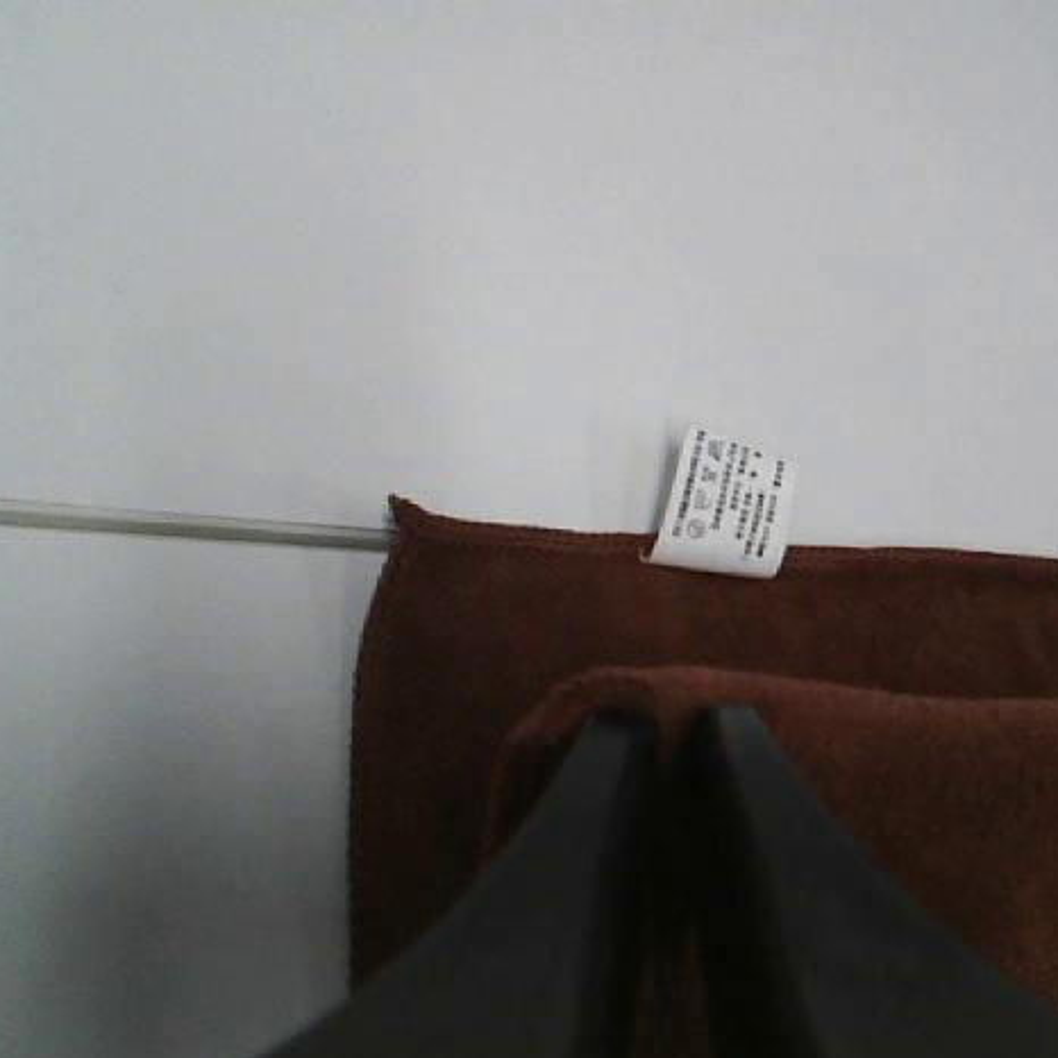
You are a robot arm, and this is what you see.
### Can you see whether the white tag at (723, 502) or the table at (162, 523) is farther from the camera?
The white tag.

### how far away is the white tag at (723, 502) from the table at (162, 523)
10.2 centimetres.

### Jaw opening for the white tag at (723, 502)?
2.6 centimetres.

